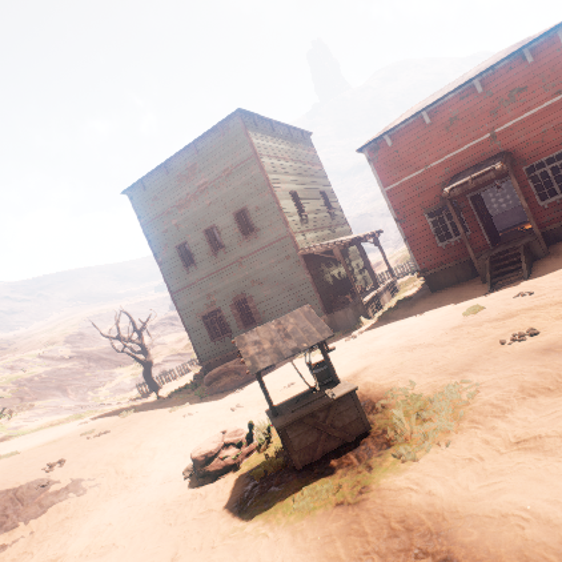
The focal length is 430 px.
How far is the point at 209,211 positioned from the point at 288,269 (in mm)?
5043

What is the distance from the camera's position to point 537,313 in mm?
9001

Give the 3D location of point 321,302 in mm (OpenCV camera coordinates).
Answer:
(1884, 929, 19239)

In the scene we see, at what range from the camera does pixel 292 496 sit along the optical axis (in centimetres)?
634

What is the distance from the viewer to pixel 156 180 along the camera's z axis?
22.3 m

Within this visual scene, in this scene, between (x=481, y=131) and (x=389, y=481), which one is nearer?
(x=389, y=481)

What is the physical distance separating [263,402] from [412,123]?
12380 millimetres

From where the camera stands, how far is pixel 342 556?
4546 mm

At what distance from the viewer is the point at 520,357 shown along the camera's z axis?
7164 mm

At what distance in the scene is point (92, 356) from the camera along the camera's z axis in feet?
151

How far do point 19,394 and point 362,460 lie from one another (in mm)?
35320

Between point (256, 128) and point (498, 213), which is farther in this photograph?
point (498, 213)

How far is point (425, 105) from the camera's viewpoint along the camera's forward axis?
16405 mm

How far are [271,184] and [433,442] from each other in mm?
15268

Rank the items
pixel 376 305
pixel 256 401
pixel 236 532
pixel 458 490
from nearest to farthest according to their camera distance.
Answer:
pixel 458 490 < pixel 236 532 < pixel 256 401 < pixel 376 305

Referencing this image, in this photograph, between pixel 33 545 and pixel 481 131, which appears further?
pixel 481 131

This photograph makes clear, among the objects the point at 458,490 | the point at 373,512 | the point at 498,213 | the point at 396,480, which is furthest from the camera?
the point at 498,213

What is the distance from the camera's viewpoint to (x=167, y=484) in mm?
9523

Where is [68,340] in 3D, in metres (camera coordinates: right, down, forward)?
(-28.12, 7.67, 58.80)

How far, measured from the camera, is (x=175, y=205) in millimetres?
22059

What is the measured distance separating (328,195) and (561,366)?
66.2 ft

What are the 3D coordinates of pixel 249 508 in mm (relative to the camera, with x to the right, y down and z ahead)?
(-453, 3413, 6622)

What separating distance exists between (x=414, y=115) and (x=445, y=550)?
16092 mm
